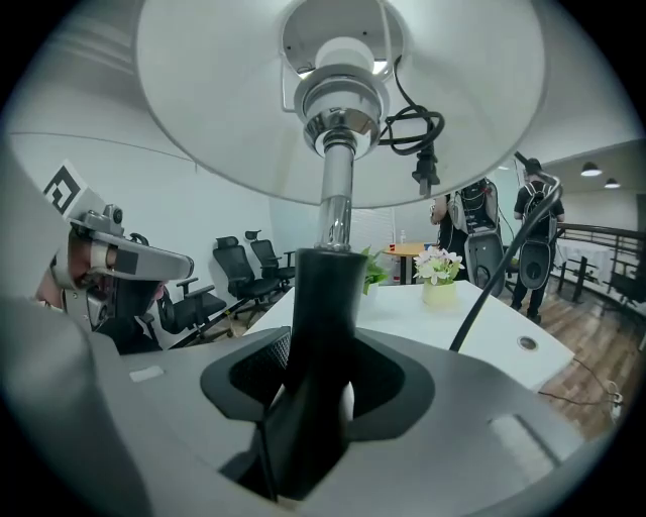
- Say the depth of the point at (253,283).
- around 184.6 centimeters
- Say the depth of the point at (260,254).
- around 228.2 centimeters
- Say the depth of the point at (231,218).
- around 198.2 centimeters
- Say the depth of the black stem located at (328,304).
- around 7.0 centimeters
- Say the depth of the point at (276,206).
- around 264.4 centimeters
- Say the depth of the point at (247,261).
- around 200.6 centimeters
